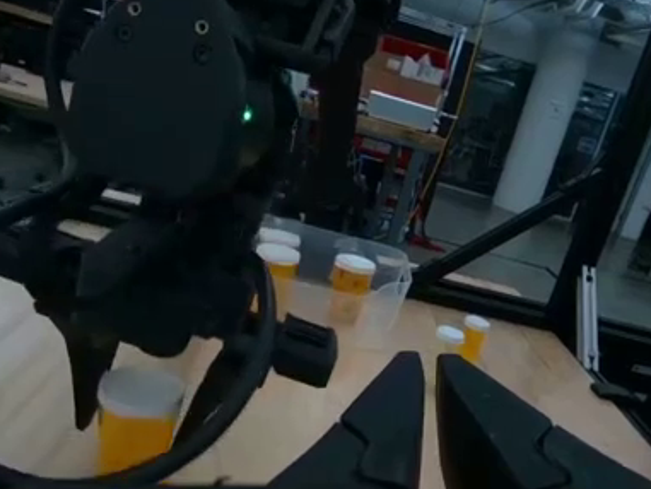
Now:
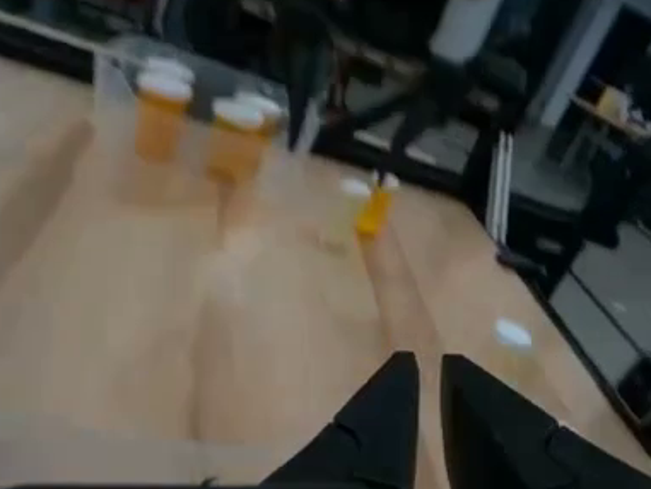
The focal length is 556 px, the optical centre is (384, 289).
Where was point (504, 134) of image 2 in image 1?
[587, 267]
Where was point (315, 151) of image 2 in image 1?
[409, 297]
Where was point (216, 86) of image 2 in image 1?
[318, 248]
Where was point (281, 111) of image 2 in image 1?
[376, 266]
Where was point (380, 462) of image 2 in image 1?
on the gripper
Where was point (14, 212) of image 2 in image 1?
hidden
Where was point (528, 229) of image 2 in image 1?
[621, 359]
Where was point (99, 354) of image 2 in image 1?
out of view
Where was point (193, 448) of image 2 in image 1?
out of view
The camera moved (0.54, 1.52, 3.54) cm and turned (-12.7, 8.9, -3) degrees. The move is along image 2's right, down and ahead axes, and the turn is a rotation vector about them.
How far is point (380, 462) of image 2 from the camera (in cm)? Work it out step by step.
Same point in image 1: it moves with the camera, so can't triangulate
Estimated depth ≈ 6.4 cm
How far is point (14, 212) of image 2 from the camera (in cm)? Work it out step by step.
Same point in image 1: hidden, so can't triangulate
Estimated depth ≈ 35.7 cm
